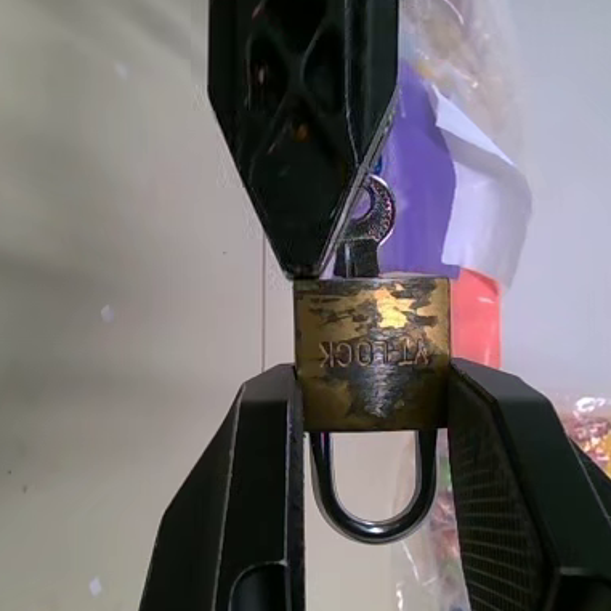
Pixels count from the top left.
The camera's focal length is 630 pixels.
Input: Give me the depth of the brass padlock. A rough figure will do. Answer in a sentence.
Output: The distance from the camera to the brass padlock is 9 centimetres.
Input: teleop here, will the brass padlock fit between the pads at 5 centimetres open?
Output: yes
